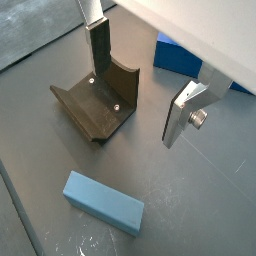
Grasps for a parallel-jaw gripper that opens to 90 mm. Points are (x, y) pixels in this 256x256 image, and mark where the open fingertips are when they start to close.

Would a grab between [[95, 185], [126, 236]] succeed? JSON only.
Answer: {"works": false, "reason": "too_narrow"}

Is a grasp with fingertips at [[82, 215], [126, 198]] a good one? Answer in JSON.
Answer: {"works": false, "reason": "finger_hits_object"}

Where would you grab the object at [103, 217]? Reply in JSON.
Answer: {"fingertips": [[97, 231], [111, 185]]}

